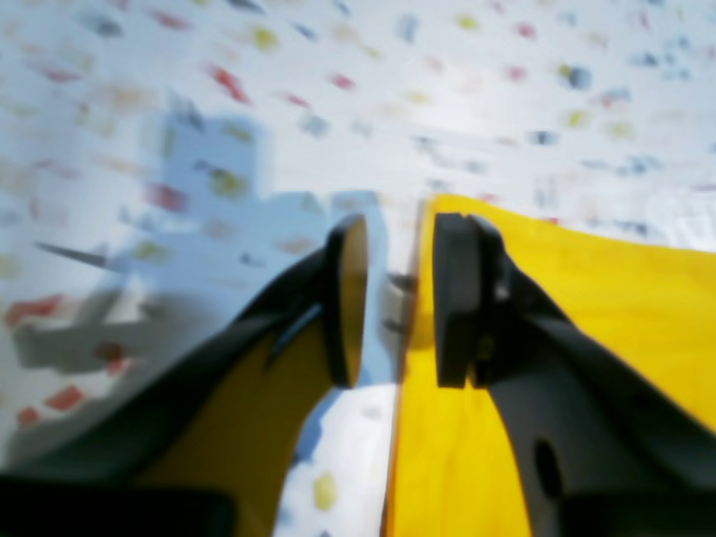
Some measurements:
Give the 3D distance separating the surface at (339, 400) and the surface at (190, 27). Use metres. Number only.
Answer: 0.177
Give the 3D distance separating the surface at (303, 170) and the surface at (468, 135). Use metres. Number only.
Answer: 0.079
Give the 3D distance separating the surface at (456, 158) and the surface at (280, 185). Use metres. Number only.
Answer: 0.081
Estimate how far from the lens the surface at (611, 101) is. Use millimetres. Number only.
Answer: 196
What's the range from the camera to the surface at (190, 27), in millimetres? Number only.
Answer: 191
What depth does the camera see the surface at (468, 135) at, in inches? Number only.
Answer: 7.5
